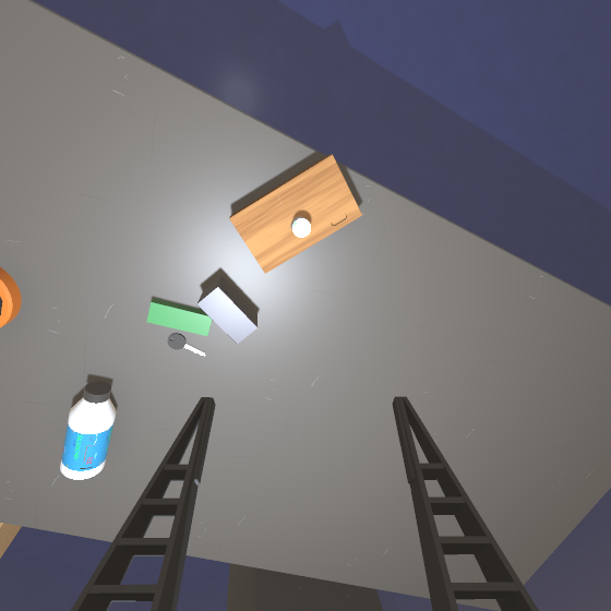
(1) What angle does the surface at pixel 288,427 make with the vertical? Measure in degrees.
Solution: around 90°
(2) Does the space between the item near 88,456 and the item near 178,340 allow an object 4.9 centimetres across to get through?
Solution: yes
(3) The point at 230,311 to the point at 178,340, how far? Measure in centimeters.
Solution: around 10.4 centimetres
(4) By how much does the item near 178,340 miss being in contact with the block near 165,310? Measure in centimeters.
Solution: around 1.3 centimetres
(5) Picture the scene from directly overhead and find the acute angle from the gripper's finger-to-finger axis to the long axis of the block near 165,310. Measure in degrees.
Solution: around 19°
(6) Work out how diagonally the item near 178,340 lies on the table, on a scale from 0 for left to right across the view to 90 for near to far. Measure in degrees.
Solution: around 19°
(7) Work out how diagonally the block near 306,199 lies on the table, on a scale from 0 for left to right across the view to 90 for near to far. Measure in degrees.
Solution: around 30°
